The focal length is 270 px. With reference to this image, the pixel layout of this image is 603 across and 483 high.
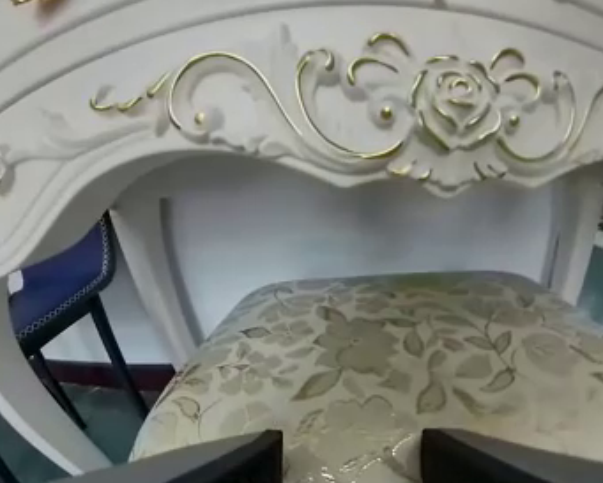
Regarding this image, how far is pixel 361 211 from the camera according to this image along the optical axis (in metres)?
0.55

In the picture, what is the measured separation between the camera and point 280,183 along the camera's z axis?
56.4 cm

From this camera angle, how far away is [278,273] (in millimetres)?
632

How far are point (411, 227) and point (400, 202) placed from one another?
0.190 feet

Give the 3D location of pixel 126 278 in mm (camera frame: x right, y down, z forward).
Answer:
(-443, 75, 643)

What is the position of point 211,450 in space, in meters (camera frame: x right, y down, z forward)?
(-0.030, 0.059, 0.065)

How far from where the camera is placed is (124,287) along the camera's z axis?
0.66 meters

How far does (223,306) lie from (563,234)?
0.82m

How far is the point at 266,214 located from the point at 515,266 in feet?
1.91

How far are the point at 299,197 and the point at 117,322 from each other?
2.064 ft

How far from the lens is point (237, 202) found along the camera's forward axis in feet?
1.93

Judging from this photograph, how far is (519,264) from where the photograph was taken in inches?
19.50

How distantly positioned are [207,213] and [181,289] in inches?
8.53

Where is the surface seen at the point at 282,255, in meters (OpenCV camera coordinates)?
(-0.044, 0.031, 0.614)

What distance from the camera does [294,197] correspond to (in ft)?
1.86

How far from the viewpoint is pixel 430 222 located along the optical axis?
0.52m

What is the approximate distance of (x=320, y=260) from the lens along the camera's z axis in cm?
60.2

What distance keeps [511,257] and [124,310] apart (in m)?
1.00
